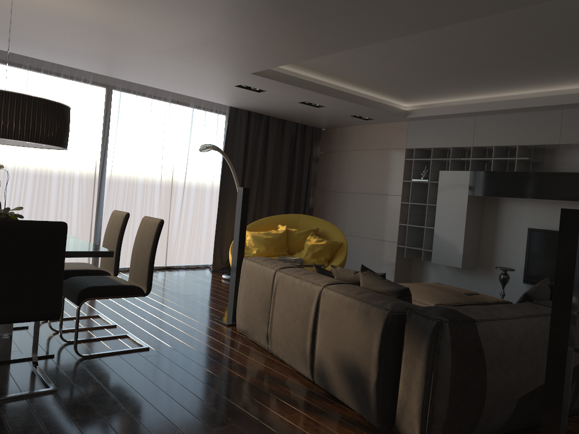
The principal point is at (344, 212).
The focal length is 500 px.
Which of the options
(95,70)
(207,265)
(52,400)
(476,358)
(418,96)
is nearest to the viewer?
(476,358)

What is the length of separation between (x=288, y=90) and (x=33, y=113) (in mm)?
3162

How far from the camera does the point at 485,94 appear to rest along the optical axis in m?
6.06

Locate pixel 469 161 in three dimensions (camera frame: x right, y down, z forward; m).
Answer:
(1.70, -0.69, 6.74)

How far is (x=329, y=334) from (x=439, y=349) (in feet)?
2.76

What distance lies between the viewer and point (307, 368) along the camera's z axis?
3258 millimetres

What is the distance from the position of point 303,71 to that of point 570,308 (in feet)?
14.1

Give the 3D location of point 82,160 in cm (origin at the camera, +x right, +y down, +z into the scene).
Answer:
(-337, -66, 639)

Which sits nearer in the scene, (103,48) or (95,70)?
(103,48)

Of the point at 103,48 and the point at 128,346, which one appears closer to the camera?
the point at 128,346

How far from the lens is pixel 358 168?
8028mm

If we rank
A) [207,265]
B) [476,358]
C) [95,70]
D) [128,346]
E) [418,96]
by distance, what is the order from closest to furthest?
[476,358], [128,346], [95,70], [418,96], [207,265]

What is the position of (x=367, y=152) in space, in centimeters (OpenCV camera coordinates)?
(37, -95, 791)

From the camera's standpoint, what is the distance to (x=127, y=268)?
6.95 meters

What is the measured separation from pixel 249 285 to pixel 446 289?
200cm

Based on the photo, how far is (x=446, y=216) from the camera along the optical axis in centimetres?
675

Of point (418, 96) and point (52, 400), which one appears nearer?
point (52, 400)

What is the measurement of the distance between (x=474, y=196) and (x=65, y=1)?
4994mm

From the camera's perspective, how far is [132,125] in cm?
678

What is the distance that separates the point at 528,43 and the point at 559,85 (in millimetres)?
1425

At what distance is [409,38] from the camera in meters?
4.33

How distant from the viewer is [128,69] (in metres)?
5.63

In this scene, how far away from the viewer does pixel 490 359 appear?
2559 millimetres
